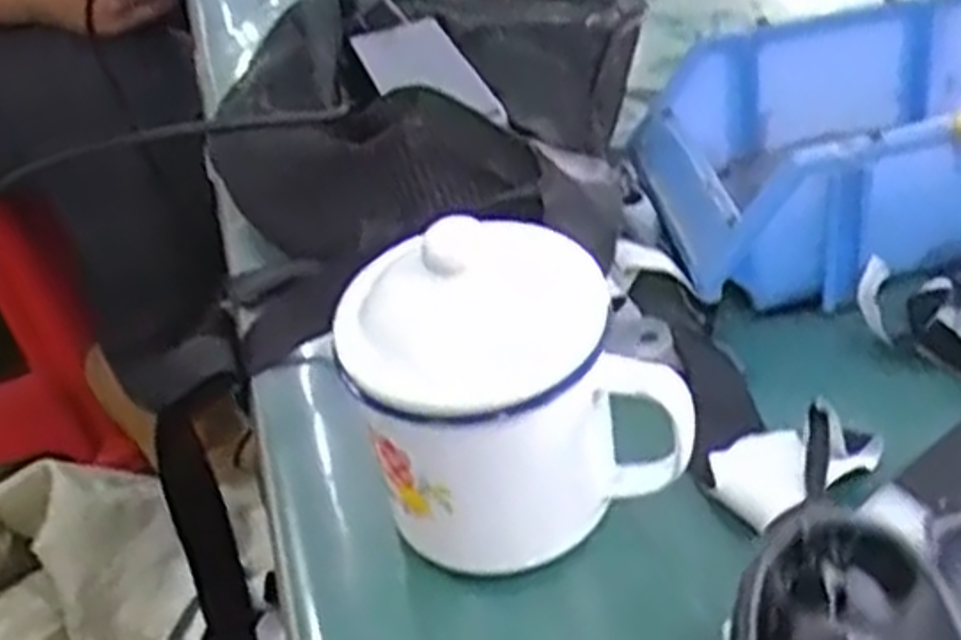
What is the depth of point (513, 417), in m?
0.346
